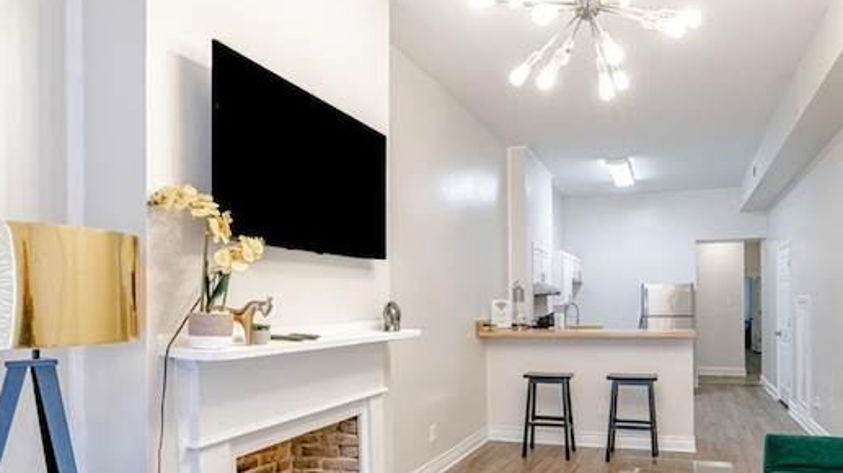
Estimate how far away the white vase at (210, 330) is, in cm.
179.8
